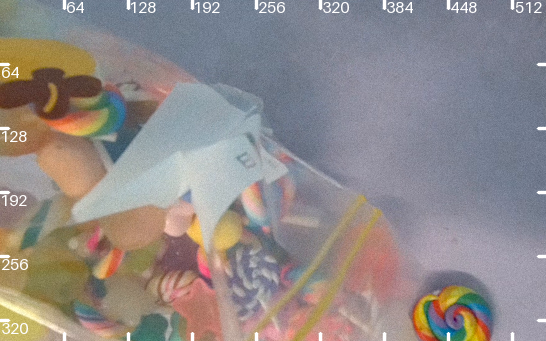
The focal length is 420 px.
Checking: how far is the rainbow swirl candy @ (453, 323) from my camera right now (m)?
0.156 m
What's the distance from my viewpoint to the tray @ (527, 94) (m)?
0.155 m
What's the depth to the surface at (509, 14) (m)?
0.158 m
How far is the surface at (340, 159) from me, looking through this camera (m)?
0.178 m
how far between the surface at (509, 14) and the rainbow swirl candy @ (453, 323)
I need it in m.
0.106 m
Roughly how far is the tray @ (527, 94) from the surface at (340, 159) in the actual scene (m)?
0.069 m
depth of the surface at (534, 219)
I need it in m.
0.154 m
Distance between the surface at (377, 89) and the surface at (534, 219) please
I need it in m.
0.070 m
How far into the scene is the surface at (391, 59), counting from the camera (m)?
0.172 m
